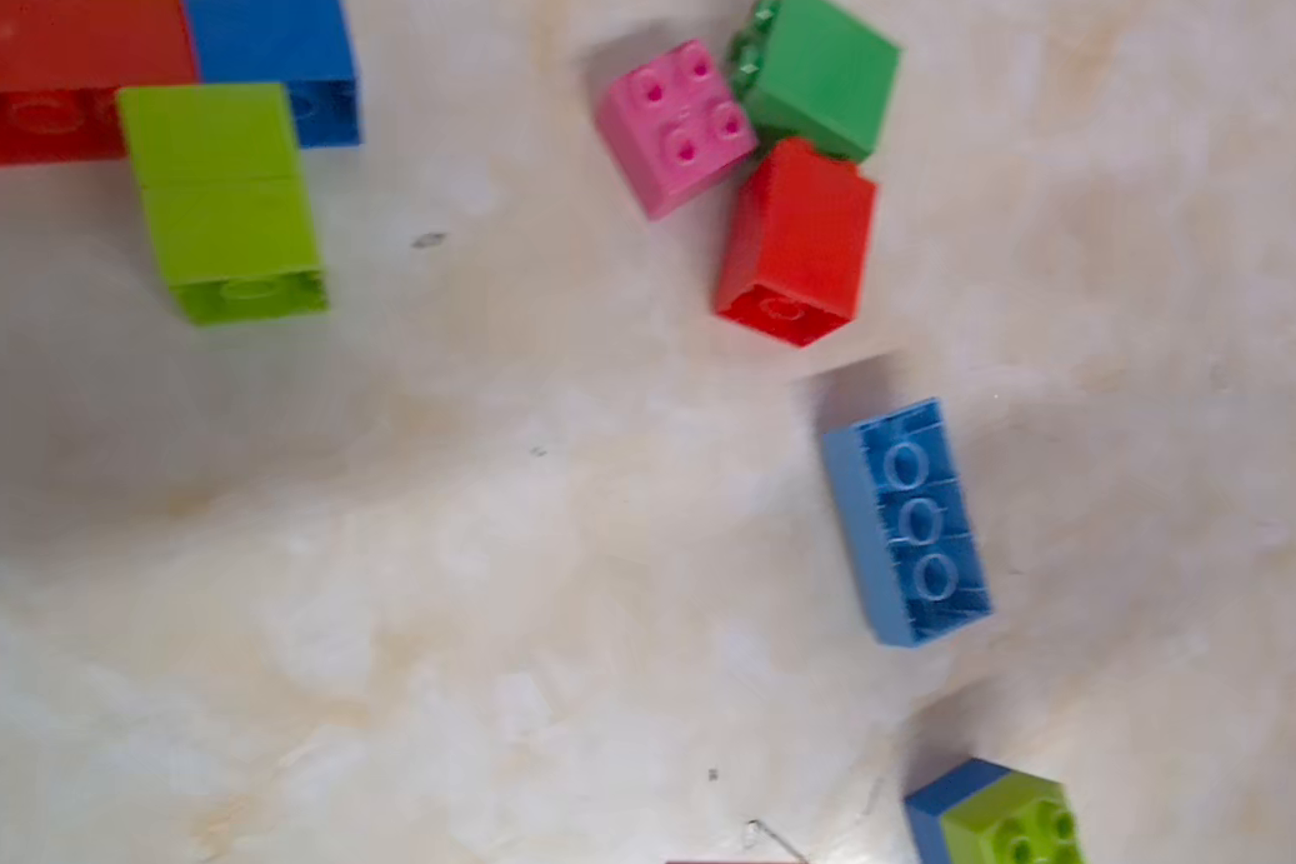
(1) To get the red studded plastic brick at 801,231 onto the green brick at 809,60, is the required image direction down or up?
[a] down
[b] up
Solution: [b] up
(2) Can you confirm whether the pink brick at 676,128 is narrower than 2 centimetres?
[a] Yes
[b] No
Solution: [b] No
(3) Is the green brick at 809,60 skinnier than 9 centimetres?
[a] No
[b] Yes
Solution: [b] Yes
